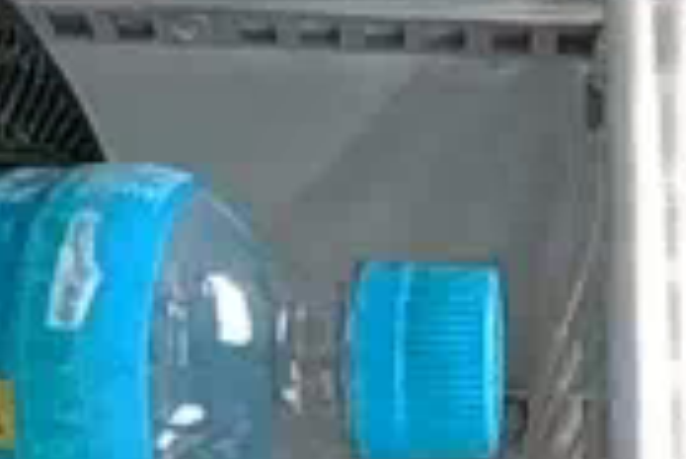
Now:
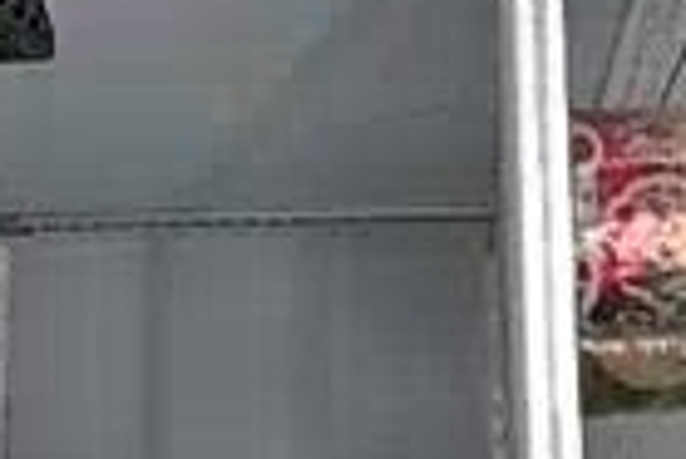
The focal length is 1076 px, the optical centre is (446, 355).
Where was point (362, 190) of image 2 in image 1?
hidden
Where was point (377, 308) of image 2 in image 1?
out of view
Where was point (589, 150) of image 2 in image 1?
out of view
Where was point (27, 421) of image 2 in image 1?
out of view
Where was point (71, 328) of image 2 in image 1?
out of view
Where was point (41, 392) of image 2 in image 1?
out of view
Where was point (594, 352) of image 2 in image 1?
out of view
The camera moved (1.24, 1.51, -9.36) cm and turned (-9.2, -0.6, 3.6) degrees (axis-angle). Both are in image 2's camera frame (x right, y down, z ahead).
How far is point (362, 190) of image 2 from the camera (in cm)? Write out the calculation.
In image 1: hidden, so can't triangulate
Estimated depth ≈ 54.9 cm
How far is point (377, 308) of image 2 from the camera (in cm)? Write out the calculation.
In image 1: out of view, so can't triangulate
Estimated depth ≈ 61.3 cm
